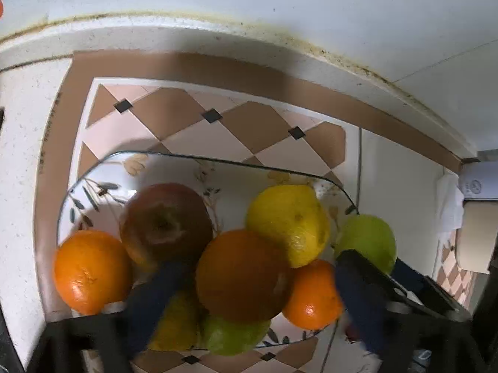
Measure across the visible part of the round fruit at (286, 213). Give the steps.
Physical size ≈ 5.7 cm
Edges: (261, 192), (324, 247)
Apparent size = √((324 - 261)² + (247 - 192)²) = 84 px
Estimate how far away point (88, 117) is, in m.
0.154
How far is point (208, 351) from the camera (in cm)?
18.6
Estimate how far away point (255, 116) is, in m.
0.199
